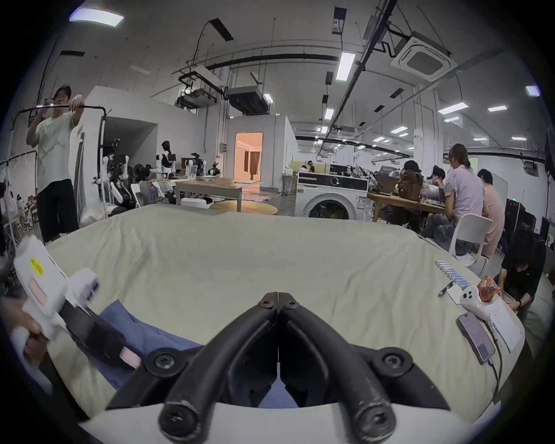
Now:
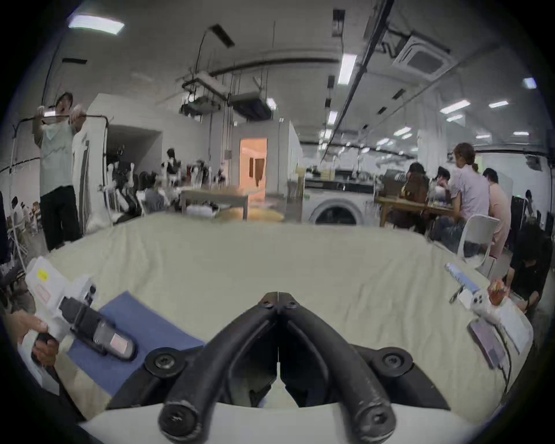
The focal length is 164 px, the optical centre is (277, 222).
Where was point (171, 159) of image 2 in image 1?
[166, 152]
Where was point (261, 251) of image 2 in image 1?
[254, 243]
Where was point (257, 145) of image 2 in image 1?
[253, 139]
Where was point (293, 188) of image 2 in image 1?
[287, 182]
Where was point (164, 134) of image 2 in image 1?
[160, 127]
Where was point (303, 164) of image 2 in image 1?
[298, 159]
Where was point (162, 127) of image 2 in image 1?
[157, 119]
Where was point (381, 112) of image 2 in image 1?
[378, 110]
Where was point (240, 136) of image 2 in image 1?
[236, 130]
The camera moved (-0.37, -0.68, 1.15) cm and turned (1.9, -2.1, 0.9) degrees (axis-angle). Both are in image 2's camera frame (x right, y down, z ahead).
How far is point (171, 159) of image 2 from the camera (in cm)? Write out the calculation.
Same point in image 1: (166, 152)
Lens distortion: too large to triangulate
Depth ~ 300.4 cm
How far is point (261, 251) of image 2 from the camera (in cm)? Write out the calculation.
Same point in image 1: (254, 243)
Lens distortion: small
Corrected for the turn = (254, 243) rotated by (-1.9, 2.1, -0.9) degrees = (260, 249)
Disparity in y = 249 - 251 = -2 px, too small to triangulate
Depth ~ 59.0 cm
